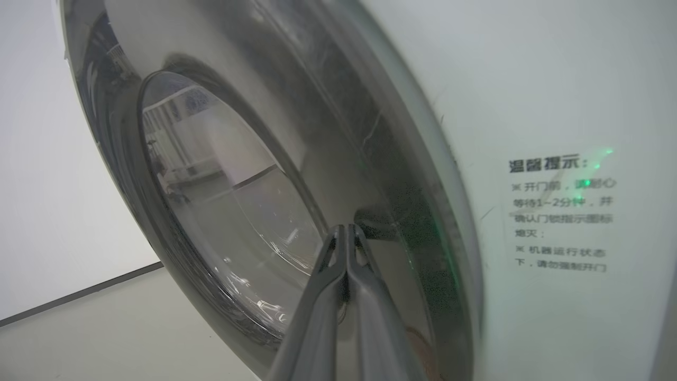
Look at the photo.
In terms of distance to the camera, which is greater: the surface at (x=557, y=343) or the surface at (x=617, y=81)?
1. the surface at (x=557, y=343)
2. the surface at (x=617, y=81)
1. the surface at (x=557, y=343)
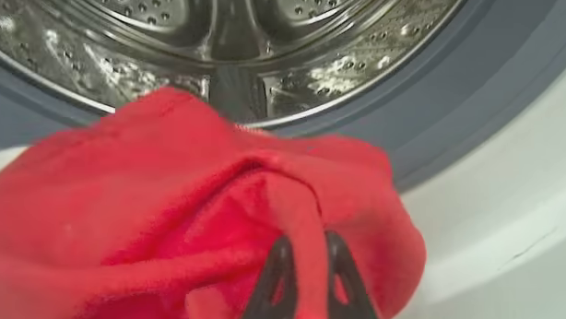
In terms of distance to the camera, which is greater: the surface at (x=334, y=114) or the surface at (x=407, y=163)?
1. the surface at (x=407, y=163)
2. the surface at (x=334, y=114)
2. the surface at (x=334, y=114)
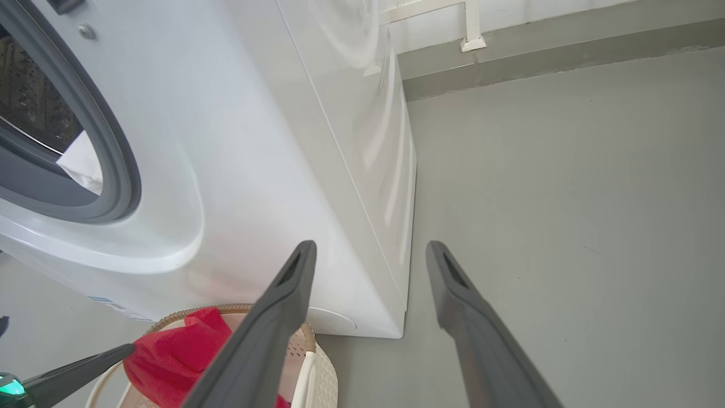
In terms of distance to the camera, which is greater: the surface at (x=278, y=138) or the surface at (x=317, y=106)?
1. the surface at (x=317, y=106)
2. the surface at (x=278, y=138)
1. the surface at (x=317, y=106)
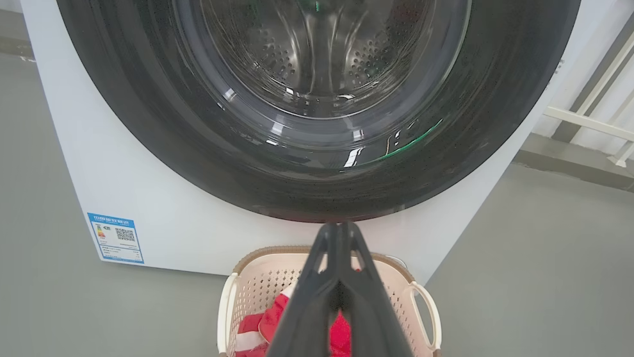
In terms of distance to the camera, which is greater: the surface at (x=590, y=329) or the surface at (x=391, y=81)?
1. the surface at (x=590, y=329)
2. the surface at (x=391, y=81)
1. the surface at (x=590, y=329)
